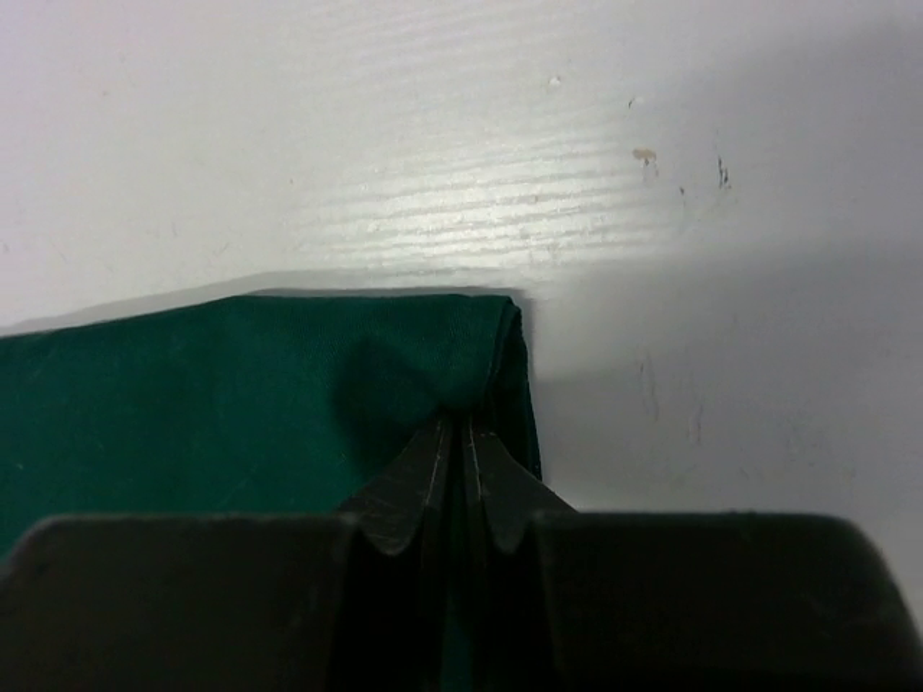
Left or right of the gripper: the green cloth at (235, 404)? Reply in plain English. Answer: From the hand's current position, the green cloth at (235, 404) is to the left.
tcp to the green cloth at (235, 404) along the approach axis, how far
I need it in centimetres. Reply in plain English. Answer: Counting only the direction the gripper points, the green cloth at (235, 404) is ahead of the jaw tips by 1.8 centimeters.
